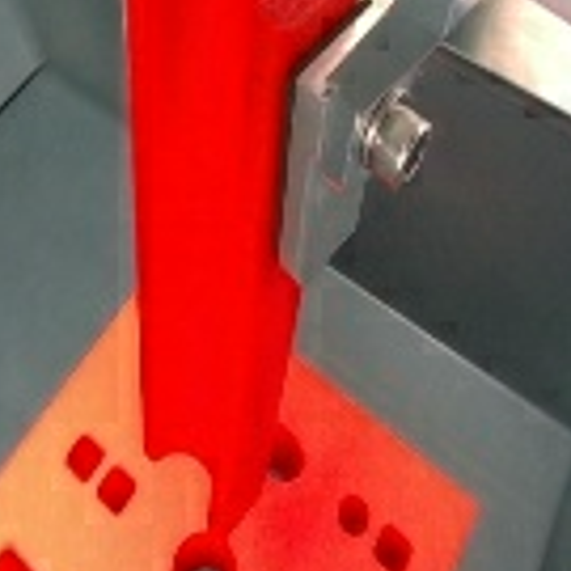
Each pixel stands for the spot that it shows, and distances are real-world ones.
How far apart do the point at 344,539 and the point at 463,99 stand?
20.8 cm

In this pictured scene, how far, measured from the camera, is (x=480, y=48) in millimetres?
423

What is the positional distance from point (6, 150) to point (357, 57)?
49.1cm

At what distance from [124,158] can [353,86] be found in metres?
0.455

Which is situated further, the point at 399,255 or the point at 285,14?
the point at 399,255

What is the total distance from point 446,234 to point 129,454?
23.5cm

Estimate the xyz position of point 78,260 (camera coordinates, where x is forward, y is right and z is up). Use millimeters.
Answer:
(495, -160, 15)

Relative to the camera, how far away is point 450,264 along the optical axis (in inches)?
18.30

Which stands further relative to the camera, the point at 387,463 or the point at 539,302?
the point at 539,302

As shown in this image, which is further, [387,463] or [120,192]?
[120,192]

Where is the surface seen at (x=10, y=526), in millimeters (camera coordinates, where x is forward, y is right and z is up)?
(353, -154, -102)

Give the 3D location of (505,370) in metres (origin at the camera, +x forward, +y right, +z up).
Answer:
(0.480, 0.152, -0.044)

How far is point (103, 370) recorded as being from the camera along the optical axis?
40.1cm

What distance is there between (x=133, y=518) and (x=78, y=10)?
0.327 meters

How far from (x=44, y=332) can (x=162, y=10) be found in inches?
14.53

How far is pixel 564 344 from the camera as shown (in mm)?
449

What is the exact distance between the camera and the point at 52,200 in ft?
1.698

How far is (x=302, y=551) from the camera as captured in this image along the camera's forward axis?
1.203ft

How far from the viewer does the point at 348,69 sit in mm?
117

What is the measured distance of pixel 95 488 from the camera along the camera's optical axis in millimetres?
368

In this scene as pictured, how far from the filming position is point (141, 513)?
0.365m

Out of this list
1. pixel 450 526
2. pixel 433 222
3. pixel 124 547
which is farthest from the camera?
pixel 433 222

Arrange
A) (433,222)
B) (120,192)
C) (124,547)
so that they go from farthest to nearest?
(120,192), (433,222), (124,547)
